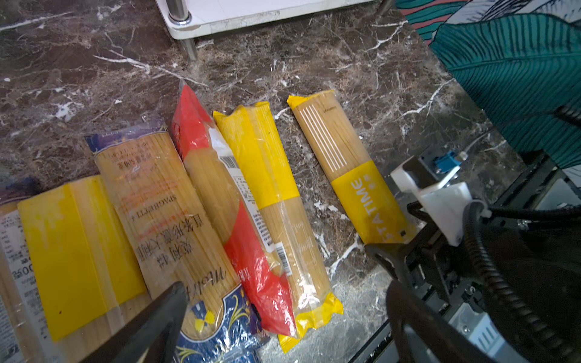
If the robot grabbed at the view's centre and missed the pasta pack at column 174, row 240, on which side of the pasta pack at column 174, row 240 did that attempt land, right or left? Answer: Right.
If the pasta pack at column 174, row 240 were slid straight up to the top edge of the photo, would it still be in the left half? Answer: Yes.
